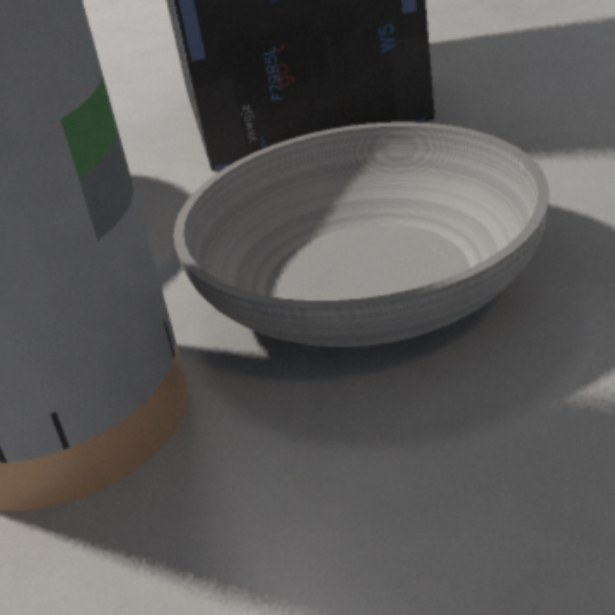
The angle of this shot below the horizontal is 34 deg.
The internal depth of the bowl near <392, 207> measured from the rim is 1.0 in.
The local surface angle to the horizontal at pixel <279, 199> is 50 deg.
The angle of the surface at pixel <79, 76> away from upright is 0 deg.
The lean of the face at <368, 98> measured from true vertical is 0 deg.
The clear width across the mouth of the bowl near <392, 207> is 3.7 in.
